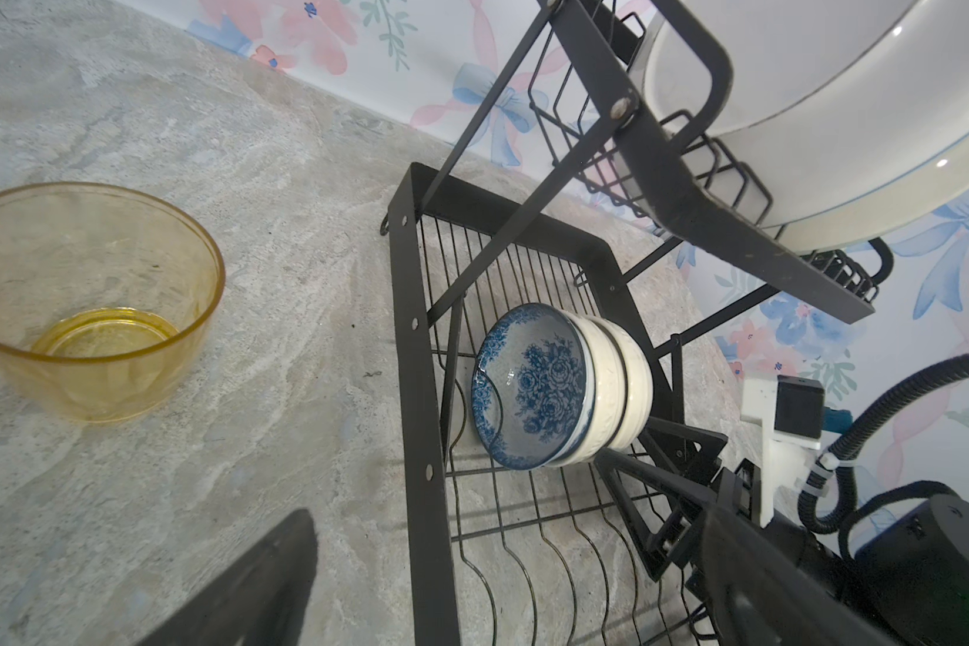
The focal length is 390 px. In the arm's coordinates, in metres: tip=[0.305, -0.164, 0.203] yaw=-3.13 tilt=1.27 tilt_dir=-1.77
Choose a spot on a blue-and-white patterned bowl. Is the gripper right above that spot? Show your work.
Blue-and-white patterned bowl: at (533, 375)
Spot straight below the gripper: (306, 619)
Error right in the picture ≈ 0.115 m
Error up in the picture ≈ 0.151 m
Picture right, in the arm's axes = (cos(yaw), sin(yaw)) = (cos(-3.13), sin(-3.13)) = (-1.000, -0.012)
Picture up, in the arm's axes = (-sin(yaw), cos(yaw)) = (0.012, -1.000)
Move = error right × picture right + error up × picture up = 0.115 × (-1.000, -0.012) + 0.151 × (0.012, -1.000) = (-0.113, -0.152) m
New position = tip + move = (0.305, -0.164) + (-0.113, -0.152) = (0.192, -0.316) m
Length of the move = √((-0.113)² + (-0.152)²) = 0.189 m
Lined up (within 0.02 m)? 0.189 ≥ 0.02, so no
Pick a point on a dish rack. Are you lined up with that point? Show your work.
Dish rack: at (529, 534)
Spot straight below the gripper: (306, 619)
Error right in the picture ≈ 0.151 m
Error up in the picture ≈ 0.057 m
Picture right, in the arm's axes = (cos(yaw), sin(yaw)) = (cos(-3.13), sin(-3.13)) = (-1.000, -0.012)
Picture up, in the arm's axes = (-sin(yaw), cos(yaw)) = (0.012, -1.000)
Move = error right × picture right + error up × picture up = 0.151 × (-1.000, -0.012) + 0.057 × (0.012, -1.000) = (-0.150, -0.059) m
New position = tip + move = (0.305, -0.164) + (-0.150, -0.059) = (0.155, -0.223) m
Length of the move = √((-0.150)² + (-0.059)²) = 0.161 m
Lined up (within 0.02 m)? 0.161 ≥ 0.02, so no
